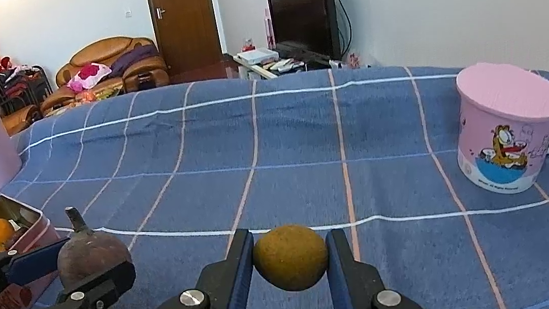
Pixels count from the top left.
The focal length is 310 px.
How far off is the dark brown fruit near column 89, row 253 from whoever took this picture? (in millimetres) 143 millimetres, roughly.
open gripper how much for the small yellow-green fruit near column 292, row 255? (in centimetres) Around 2.5 centimetres, I'd say.
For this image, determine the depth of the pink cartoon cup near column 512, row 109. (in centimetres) 18.2 centimetres or so.
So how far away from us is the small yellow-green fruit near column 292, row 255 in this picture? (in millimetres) Roughly 104 millimetres from the viewpoint.
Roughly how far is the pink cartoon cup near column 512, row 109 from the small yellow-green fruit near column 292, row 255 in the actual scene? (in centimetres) Around 19.3 centimetres.
